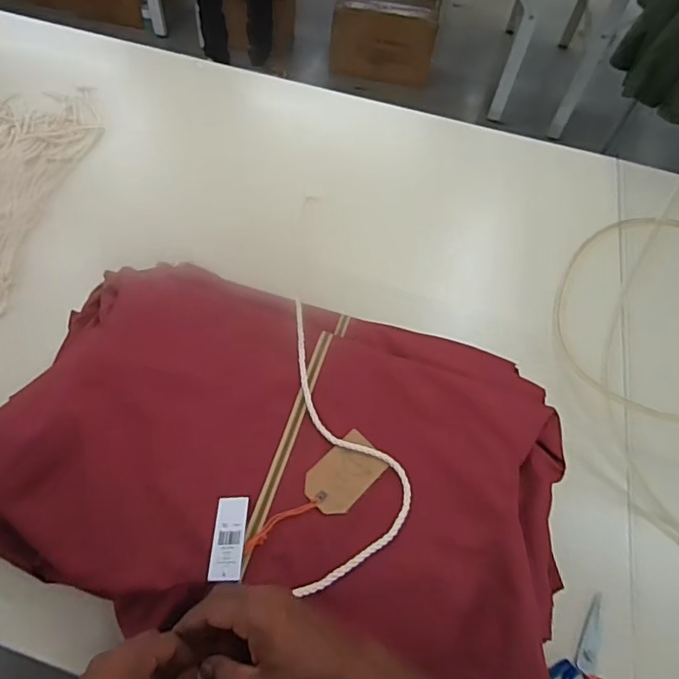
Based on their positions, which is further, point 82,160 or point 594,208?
point 594,208

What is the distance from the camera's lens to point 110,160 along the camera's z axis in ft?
3.28

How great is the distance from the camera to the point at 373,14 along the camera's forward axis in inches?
95.59

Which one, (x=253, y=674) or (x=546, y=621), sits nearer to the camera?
(x=253, y=674)

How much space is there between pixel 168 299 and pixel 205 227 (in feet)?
0.85

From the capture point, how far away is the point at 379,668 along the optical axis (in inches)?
15.81

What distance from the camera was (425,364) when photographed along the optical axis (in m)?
0.69

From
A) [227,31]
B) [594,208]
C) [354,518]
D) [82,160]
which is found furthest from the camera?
[227,31]

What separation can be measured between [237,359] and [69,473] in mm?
218

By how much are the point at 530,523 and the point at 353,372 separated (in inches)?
10.22

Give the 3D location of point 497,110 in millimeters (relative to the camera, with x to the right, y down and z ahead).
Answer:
(763, -1116, 2567)

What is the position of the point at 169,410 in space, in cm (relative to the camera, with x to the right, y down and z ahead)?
(-19.4, 8.1, 59.2)

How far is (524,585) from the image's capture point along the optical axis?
55.2 centimetres

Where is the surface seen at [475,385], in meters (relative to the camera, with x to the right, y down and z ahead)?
(0.169, 0.058, 0.669)

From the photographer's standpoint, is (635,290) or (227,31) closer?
(635,290)

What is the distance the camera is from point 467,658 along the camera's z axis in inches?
20.37

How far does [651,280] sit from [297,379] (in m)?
0.74

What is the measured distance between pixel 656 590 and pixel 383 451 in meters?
0.42

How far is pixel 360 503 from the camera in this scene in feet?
1.91

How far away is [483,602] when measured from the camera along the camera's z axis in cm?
54.4

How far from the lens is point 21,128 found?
3.313ft

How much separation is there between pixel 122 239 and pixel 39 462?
465mm

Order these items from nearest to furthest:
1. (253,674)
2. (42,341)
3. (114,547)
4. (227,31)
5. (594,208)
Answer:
(253,674) < (114,547) < (42,341) < (594,208) < (227,31)
